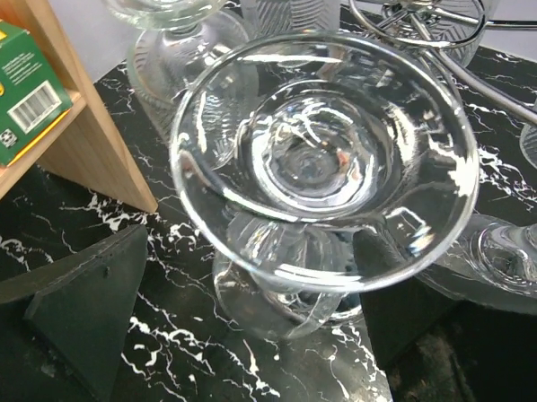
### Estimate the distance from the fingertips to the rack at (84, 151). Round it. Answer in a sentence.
From the fingertips, the distance to the rack at (84, 151) comes to 12 in.

